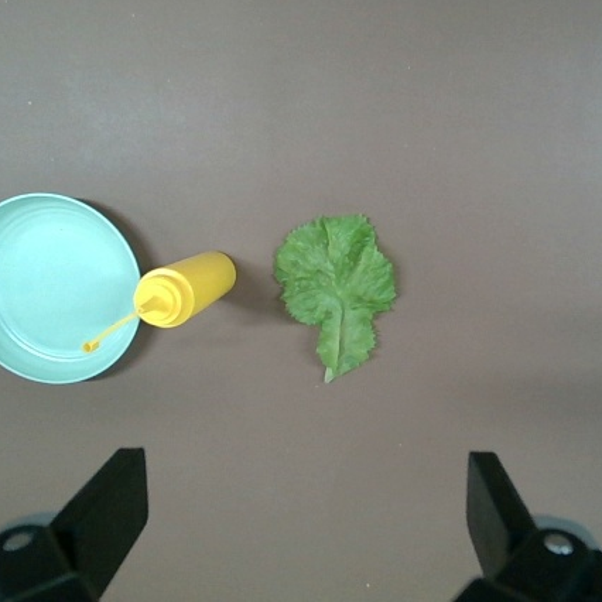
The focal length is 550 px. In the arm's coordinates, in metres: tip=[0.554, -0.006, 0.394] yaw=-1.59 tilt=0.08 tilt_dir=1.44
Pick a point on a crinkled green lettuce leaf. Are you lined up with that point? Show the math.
Crinkled green lettuce leaf: at (338, 286)
Spot straight below the gripper: (364, 284)
Error right in the image: about -0.025 m
Error up in the image: about -0.002 m
Image right, in the arm's axes = (cos(yaw), sin(yaw)) = (cos(-1.59), sin(-1.59)) = (-0.019, -1.000)
Image up, in the arm's axes = (-sin(yaw), cos(yaw)) = (1.000, -0.019)
Move = error right * image right + error up * image up = -0.025 * (-0.019, -1.000) + (-0.002) * (1.000, -0.019) = (-0.002, 0.025) m
New position = tip + move = (0.554, -0.006) + (-0.002, 0.025) = (0.552, 0.019) m
Distance to move = sqrt((-0.002)^2 + 0.025^2) = 0.025 m
Lined up (within 0.02 m)? 0.025 >= 0.02, so no
